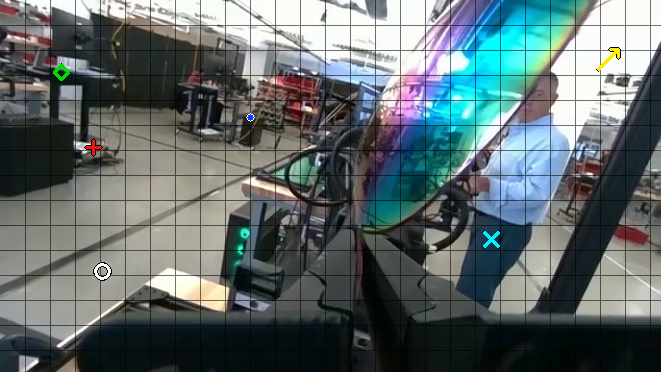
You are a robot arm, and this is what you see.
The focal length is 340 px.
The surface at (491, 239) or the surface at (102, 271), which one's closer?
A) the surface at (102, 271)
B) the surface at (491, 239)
B)
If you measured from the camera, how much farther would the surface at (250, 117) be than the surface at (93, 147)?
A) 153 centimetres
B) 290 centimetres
A)
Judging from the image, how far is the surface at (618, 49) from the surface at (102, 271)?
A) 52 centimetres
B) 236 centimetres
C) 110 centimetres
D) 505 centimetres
D)
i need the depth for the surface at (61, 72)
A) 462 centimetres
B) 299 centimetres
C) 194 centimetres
B)
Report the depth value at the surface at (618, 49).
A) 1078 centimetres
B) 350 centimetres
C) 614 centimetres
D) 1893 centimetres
B)
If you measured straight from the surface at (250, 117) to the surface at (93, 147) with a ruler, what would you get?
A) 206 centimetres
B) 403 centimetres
A)
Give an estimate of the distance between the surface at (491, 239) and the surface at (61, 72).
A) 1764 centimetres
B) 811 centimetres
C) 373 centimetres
C)
